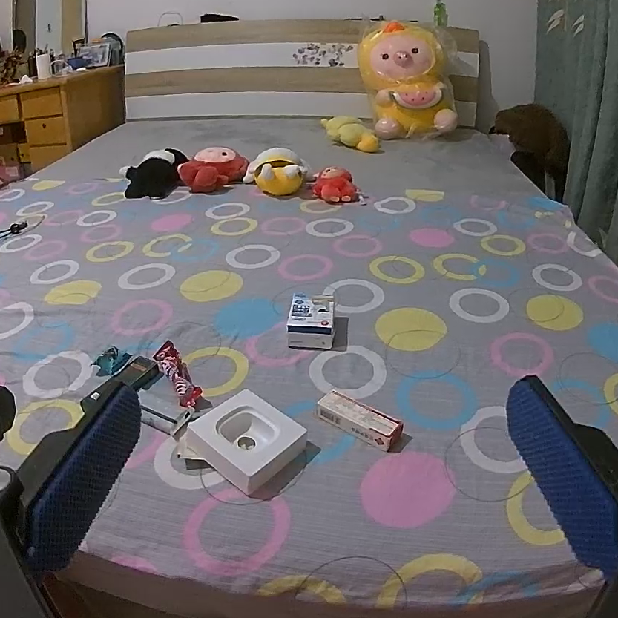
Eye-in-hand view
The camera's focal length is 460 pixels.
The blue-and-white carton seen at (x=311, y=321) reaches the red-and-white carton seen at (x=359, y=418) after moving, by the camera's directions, 5.9 centimetres to the right, 9.1 centimetres down and 14.6 centimetres back.
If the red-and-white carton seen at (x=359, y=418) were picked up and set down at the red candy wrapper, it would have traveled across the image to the left.
